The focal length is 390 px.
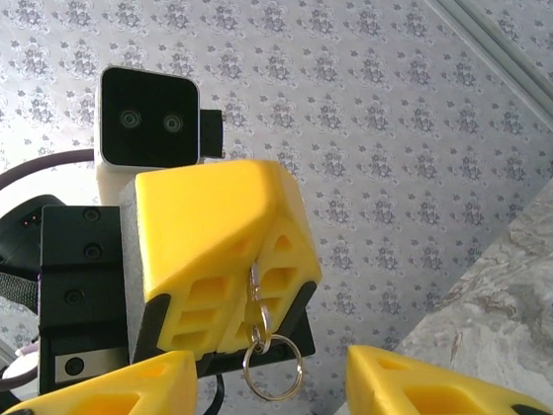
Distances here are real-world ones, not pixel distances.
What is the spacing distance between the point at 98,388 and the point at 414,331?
2.176ft

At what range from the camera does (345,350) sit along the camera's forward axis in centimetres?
71.7

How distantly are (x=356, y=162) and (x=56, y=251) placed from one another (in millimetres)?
607

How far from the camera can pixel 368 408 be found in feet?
0.25

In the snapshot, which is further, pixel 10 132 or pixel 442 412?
pixel 10 132

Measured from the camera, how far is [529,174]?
731 mm

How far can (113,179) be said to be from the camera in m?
0.16

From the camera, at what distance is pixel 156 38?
0.67 m

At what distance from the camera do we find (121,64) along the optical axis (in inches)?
26.23

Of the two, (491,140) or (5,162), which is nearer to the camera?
(5,162)

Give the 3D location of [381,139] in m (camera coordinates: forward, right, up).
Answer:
(0.708, 0.189, 0.122)

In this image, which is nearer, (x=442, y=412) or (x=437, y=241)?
(x=442, y=412)

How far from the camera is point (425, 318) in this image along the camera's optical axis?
65.5cm

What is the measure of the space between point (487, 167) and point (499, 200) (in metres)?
0.07

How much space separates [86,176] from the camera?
647 millimetres

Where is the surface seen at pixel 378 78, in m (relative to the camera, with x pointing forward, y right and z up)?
(0.702, 0.182, 0.231)

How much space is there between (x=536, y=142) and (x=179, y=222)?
0.83m

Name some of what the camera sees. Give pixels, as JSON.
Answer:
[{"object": "thin silvery key", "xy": [256, 291]}, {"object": "round key ring", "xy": [274, 371]}]
